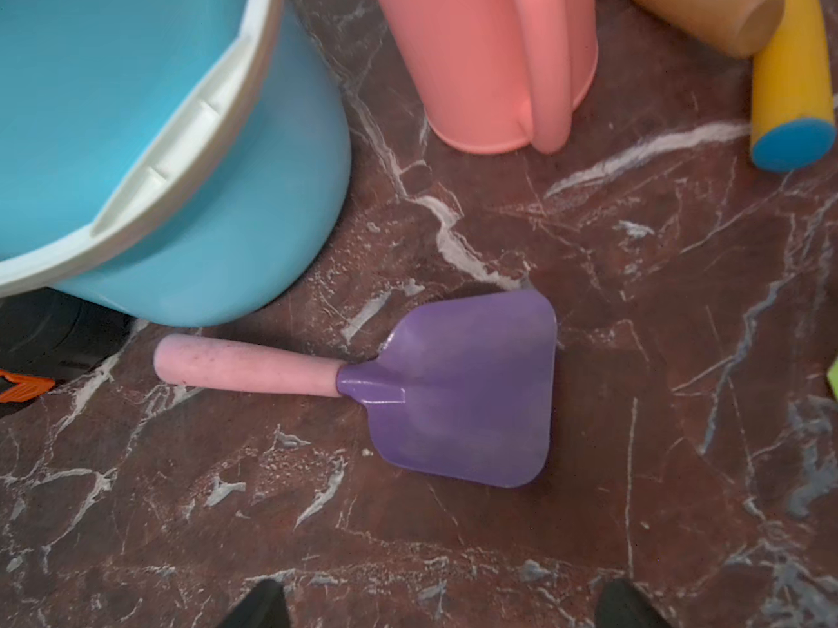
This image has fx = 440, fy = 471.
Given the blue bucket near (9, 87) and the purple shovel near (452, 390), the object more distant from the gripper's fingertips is the blue bucket.
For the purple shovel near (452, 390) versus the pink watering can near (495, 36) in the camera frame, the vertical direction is down.
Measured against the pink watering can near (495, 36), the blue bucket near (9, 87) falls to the left in the image.
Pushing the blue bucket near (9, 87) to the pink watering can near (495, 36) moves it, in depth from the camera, farther
